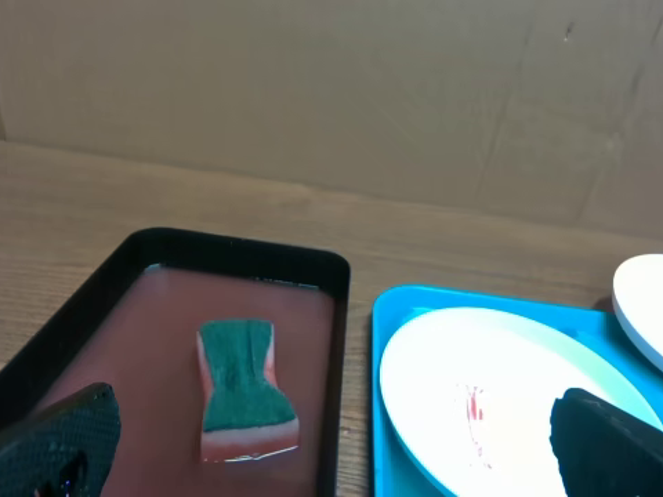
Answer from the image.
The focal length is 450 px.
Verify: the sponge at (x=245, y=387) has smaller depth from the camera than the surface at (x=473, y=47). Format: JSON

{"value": true}

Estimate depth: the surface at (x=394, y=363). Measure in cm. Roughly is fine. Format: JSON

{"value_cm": 31}

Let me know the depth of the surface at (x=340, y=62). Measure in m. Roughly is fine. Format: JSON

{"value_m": 0.55}

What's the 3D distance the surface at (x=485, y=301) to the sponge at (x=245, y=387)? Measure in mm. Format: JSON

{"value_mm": 236}

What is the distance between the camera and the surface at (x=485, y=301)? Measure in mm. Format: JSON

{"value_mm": 405}

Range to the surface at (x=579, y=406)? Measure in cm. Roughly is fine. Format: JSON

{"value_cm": 9}

